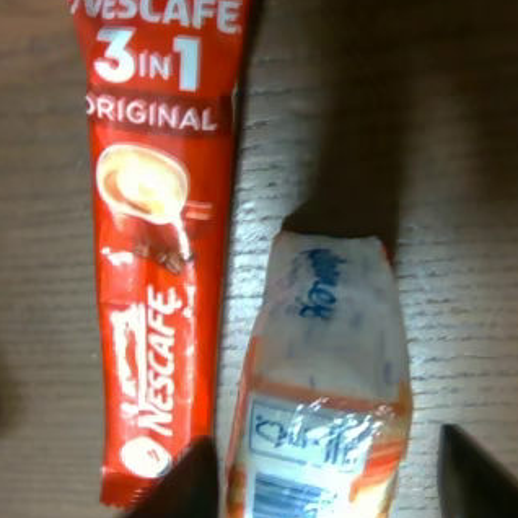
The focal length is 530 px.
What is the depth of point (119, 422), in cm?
13.9
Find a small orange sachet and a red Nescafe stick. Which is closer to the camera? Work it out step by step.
Small orange sachet: at (318, 417), depth ≈ 7.9 cm
Red Nescafe stick: at (162, 237), depth ≈ 10.7 cm
Compare the depths: 7.9 < 10.7
Closer to the camera: small orange sachet
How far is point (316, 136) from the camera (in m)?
0.11
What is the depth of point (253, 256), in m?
0.12
